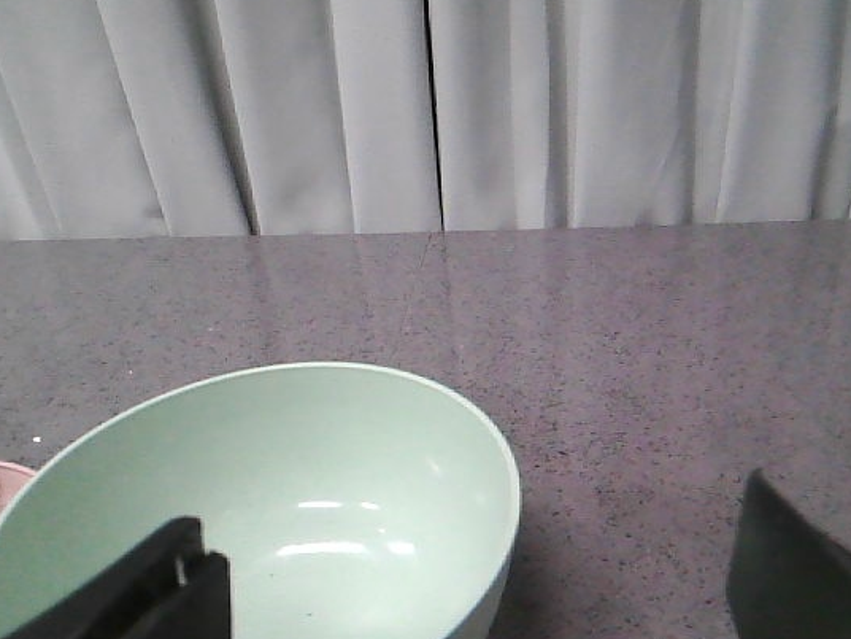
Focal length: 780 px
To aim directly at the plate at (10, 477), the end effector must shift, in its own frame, down.
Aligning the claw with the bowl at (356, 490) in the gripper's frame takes 2.2 inches to the left and 5.3 inches down.
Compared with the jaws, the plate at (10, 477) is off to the left.
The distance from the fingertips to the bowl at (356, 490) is 11.3 inches.
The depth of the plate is 17.3 inches.
